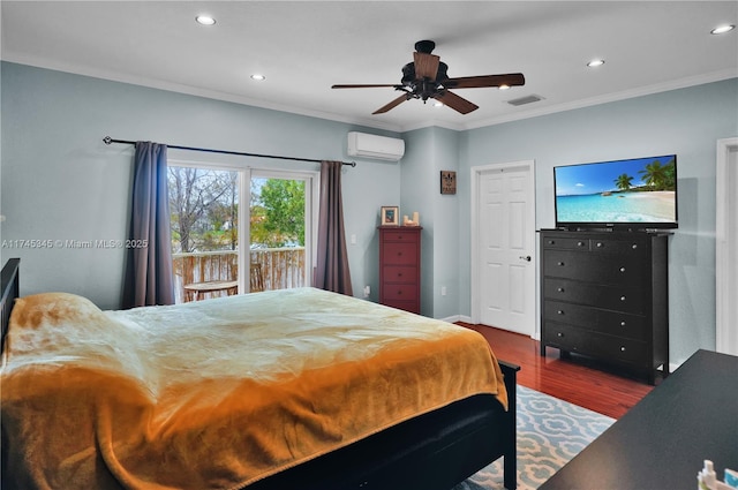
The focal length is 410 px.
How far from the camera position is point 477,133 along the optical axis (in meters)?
5.28

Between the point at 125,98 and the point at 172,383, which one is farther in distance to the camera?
the point at 125,98

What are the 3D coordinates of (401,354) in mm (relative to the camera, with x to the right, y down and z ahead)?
(148, 493, 1860)

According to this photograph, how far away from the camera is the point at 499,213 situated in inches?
204

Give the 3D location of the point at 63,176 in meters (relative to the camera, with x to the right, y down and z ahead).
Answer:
(-2.44, -0.54, 3.31)

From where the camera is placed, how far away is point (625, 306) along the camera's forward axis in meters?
3.59

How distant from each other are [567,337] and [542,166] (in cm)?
189

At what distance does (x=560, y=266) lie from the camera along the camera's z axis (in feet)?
13.1

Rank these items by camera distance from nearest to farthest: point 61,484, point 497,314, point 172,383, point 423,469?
1. point 61,484
2. point 172,383
3. point 423,469
4. point 497,314

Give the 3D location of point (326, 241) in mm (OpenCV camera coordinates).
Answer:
(-482, -40, 4730)

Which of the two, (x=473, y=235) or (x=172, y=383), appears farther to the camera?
(x=473, y=235)

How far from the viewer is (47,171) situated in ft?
10.6

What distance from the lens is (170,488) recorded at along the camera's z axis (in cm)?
122

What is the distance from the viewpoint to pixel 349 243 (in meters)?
5.09

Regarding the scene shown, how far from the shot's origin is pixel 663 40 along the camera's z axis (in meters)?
2.86

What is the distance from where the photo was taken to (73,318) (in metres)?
1.88

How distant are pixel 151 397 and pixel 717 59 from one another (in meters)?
4.29

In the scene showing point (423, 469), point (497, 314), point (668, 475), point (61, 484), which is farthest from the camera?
point (497, 314)

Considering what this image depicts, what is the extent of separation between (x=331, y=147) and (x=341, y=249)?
1.23 metres

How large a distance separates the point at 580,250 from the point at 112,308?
4.23 meters

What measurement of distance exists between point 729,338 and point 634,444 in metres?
3.36

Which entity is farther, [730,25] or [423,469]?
[730,25]

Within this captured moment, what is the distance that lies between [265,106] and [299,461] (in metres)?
3.78
